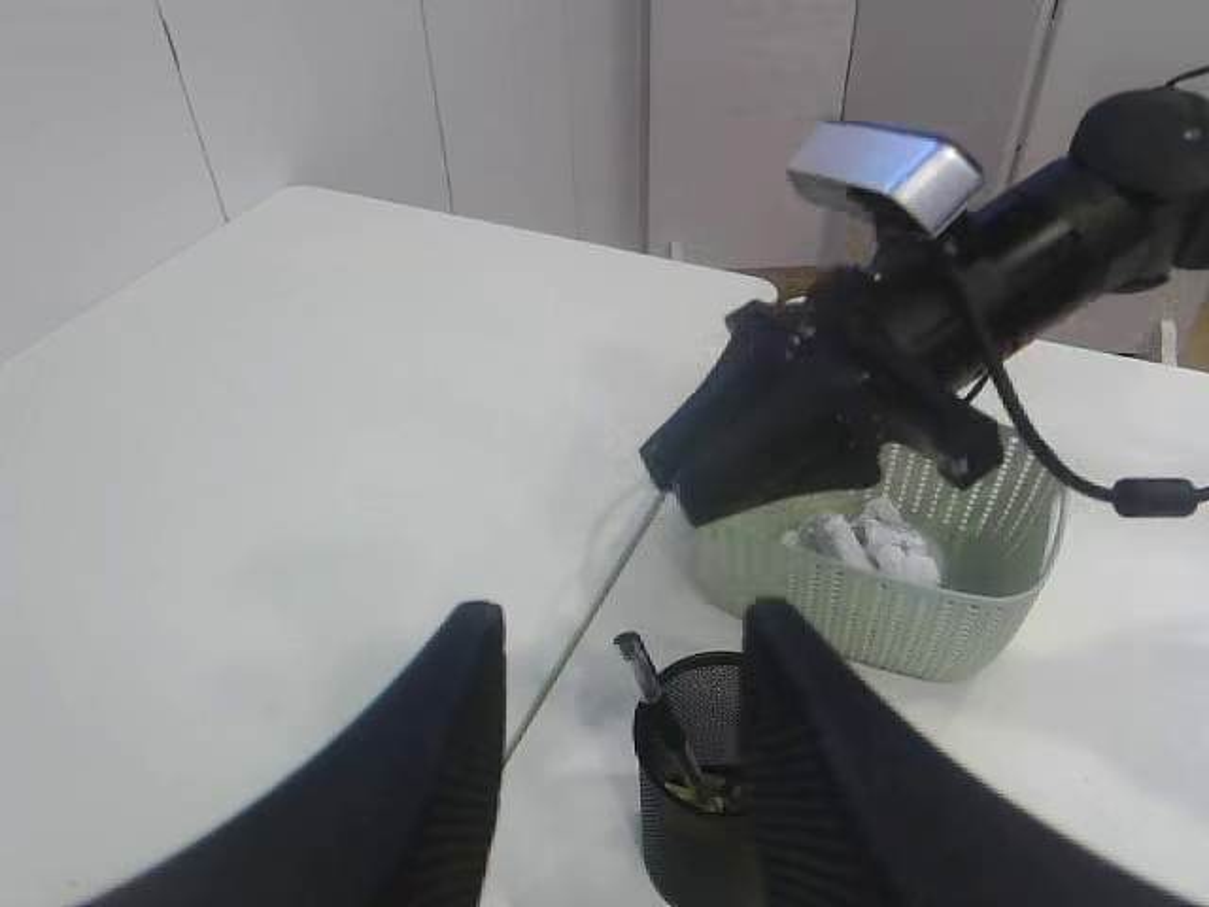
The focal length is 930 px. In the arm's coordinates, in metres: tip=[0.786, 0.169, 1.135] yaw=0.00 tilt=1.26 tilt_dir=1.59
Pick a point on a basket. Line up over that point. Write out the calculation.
Basket: pixel (888, 613)
Spot straight below the gripper: below the picture
Gap right in the picture ≈ 0.134 m
Gap up in the picture ≈ 0.257 m
Picture right, in the arm's axes = (cos(yaw), sin(yaw)) = (cos(0.00), sin(0.00)) = (1.000, 0.000)
Picture up, in the arm's axes = (-sin(yaw), cos(yaw)) = (0.000, 1.000)
Move = gap right × picture right + gap up × picture up = 0.134 × (1.000, 0.000) + 0.257 × (0.000, 1.000) = (0.134, 0.257) m
Target = tip + move = (0.786, 0.169) + (0.134, 0.257) = (0.920, 0.426) m
Distance to move = √(0.134² + 0.257²) = 0.290 m
Lined up already (within 0.02 m)? 0.290 ≥ 0.02, so no
